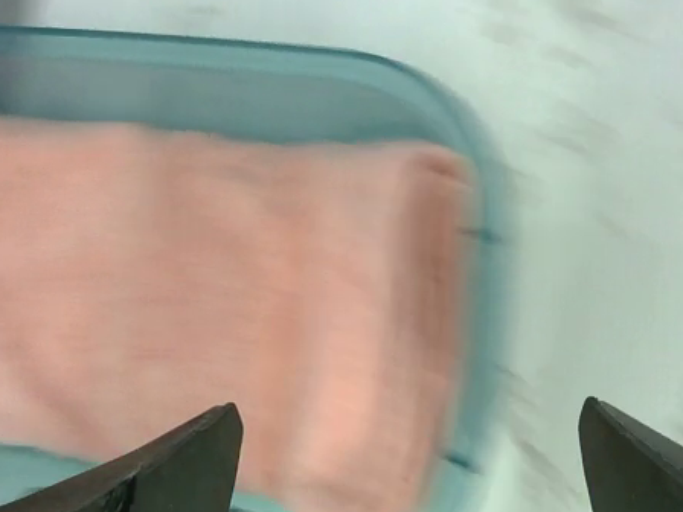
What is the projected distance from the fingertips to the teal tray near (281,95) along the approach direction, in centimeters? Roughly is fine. About 24 cm
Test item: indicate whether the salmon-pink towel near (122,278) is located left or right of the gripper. Left
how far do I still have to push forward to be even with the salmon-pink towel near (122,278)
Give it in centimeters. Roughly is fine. About 15 cm
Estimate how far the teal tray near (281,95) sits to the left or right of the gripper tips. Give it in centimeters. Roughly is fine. 7 cm left
